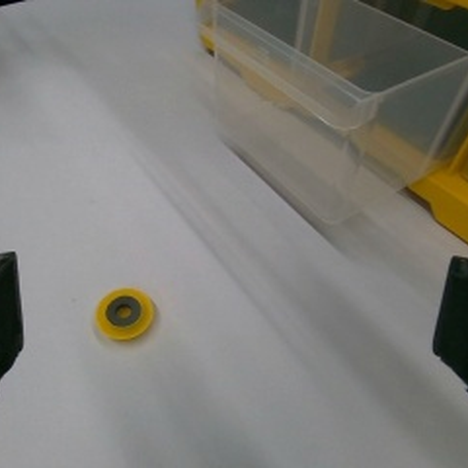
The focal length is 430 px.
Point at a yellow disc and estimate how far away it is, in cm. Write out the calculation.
Position in the image: (125, 307)
Edge pixels: (96, 314), (153, 314)
Apparent size = 153 - 96 = 57 px
Physical size: about 2.9 cm
Distance = focal length * physical size / apparent size = 430 * 2.9 / 57 = 21.9 cm
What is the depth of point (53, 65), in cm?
39.5
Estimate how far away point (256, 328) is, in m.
0.214
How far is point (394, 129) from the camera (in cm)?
18.8
